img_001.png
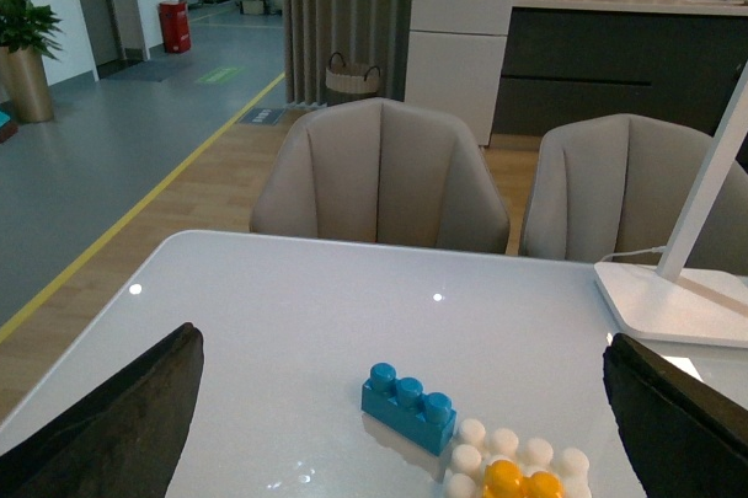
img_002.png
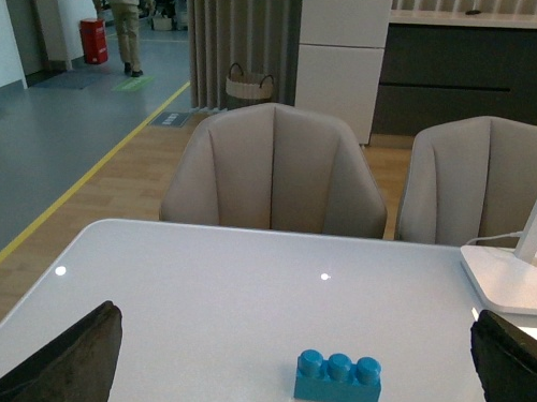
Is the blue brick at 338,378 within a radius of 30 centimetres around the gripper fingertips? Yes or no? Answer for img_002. No.
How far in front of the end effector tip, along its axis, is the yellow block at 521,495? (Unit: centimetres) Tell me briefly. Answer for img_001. 15.9 centimetres forward.
